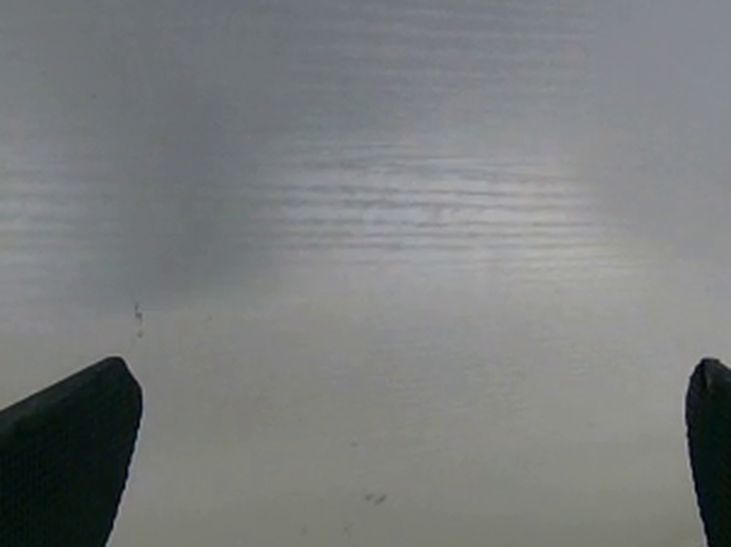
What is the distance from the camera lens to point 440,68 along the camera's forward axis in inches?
10.81

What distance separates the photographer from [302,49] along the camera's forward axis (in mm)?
257

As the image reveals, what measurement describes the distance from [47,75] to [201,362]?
97 millimetres

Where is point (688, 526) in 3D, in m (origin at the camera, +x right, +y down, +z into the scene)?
(0.152, 0.119, 0.434)

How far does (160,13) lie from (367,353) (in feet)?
0.42

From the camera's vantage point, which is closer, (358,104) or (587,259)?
(358,104)

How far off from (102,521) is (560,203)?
0.705 feet

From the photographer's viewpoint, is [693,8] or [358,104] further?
[693,8]

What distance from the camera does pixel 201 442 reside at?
0.31 meters

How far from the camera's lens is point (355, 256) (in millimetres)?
295

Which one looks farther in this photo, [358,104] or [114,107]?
[358,104]

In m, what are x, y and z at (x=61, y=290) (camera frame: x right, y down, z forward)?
(-0.082, 0.005, 0.265)

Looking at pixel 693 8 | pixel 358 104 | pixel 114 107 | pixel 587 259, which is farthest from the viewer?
pixel 587 259

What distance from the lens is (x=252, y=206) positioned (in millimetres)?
274

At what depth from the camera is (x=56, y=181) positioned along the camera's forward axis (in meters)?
0.25

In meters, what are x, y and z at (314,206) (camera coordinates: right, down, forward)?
(-0.014, -0.020, 0.281)

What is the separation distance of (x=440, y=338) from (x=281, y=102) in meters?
0.10

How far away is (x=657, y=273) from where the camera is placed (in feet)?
1.14

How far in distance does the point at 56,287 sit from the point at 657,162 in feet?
0.65

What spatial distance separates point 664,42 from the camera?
30.0 cm

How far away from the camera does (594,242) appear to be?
12.92 inches

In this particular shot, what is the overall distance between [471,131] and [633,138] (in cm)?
6.2

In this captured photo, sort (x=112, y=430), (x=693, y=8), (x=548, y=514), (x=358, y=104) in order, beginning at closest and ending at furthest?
(x=112, y=430), (x=358, y=104), (x=693, y=8), (x=548, y=514)
